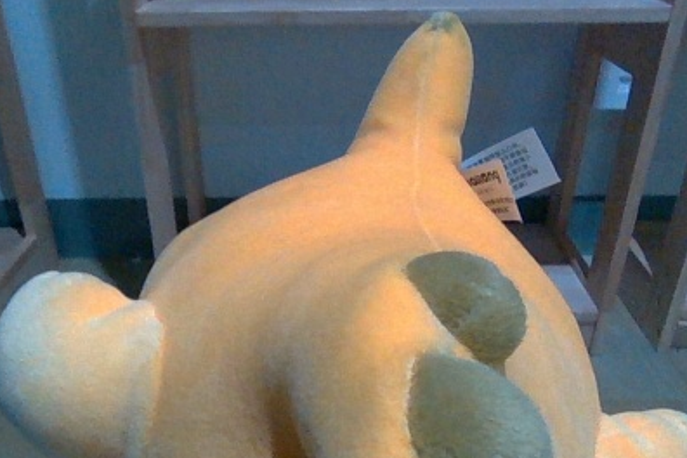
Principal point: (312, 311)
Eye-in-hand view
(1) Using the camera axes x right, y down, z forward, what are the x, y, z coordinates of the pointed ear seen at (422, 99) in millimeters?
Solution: [33, -64, 208]
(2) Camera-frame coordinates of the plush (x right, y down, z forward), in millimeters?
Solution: [5, 3, 79]
